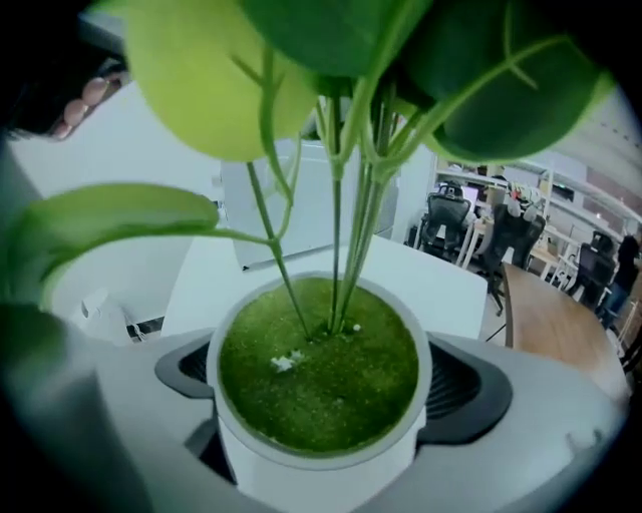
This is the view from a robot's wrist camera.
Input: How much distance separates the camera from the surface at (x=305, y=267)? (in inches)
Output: Approx. 13.0in.
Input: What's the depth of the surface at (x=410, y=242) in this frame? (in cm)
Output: Approx. 249.7cm.
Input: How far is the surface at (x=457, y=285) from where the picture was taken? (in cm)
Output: Approx. 25.9cm.
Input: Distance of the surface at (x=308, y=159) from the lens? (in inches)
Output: Approx. 10.9in.
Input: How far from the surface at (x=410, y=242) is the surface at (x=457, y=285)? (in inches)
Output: Approx. 102.3in.
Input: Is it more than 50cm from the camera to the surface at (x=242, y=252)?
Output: No.
